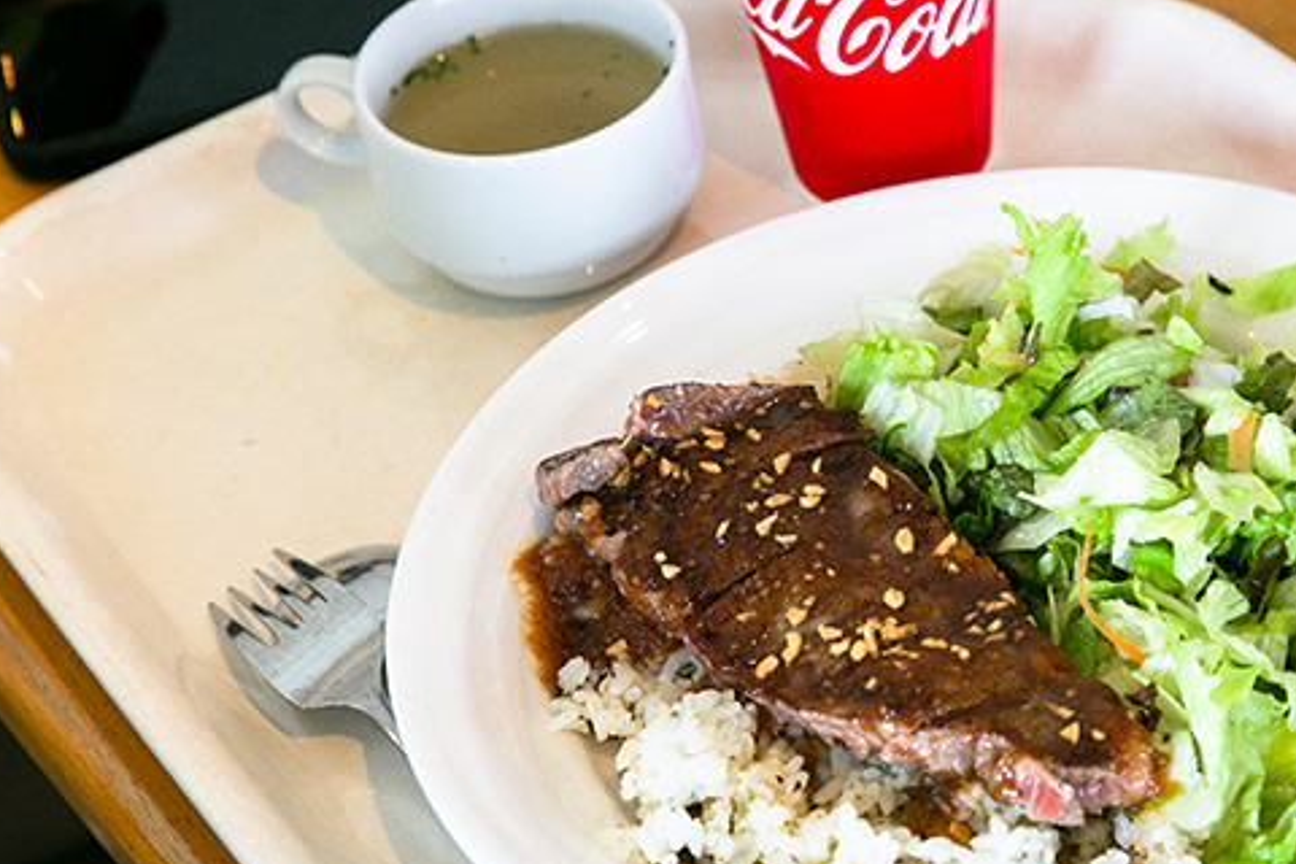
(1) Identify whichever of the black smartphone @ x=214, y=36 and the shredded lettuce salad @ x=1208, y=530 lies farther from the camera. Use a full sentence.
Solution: Of the black smartphone @ x=214, y=36 and the shredded lettuce salad @ x=1208, y=530, the more remote from the camera is the black smartphone.
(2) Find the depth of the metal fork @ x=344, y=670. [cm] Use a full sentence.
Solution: Relative to the camera, the metal fork @ x=344, y=670 sits at a depth of 59.8cm.
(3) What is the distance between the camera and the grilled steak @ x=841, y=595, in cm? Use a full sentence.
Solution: The camera sees the grilled steak @ x=841, y=595 at a depth of 57.0cm.
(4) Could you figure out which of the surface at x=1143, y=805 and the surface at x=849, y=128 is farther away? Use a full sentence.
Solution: As for the surface at x=1143, y=805 and the surface at x=849, y=128, the farther away is the surface at x=849, y=128.
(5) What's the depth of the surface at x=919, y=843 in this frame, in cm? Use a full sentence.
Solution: As far as I can tell, the surface at x=919, y=843 is 54.9cm from the camera.
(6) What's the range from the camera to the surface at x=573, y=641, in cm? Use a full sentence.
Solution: The range from the camera to the surface at x=573, y=641 is 59.5cm.
